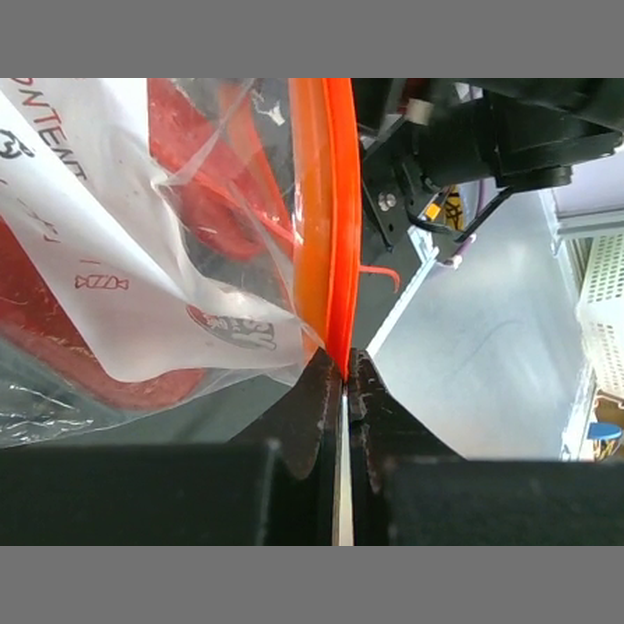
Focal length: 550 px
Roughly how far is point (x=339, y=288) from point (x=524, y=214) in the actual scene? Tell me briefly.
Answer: Looks like 58 cm.
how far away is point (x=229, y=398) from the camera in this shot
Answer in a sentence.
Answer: It's 30 cm away.
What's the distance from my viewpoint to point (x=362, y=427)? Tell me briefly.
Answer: Around 9 cm.
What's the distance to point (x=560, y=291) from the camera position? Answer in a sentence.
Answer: It's roughly 73 cm from the lens.
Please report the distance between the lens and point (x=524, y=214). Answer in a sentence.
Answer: That's 64 cm.
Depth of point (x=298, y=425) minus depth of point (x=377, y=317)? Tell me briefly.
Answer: About -31 cm.
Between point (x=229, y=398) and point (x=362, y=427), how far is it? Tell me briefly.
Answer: Roughly 21 cm.
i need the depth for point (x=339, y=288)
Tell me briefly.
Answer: Roughly 13 cm from the viewpoint.
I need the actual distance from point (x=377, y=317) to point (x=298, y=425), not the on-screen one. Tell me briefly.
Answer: approx 31 cm
